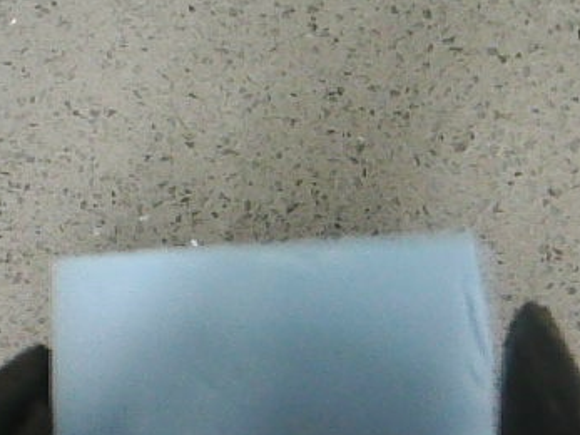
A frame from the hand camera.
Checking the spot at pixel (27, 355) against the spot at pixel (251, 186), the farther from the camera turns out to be the spot at pixel (251, 186).
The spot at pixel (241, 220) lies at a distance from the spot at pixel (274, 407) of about 141 millimeters.
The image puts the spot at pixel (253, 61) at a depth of 250 millimeters.
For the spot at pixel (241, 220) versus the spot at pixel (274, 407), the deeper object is the spot at pixel (241, 220).
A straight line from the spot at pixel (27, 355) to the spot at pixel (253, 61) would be 161 millimeters long.
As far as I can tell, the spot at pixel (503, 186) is 226 millimeters from the camera.
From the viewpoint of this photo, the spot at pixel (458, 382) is 100 millimeters away.
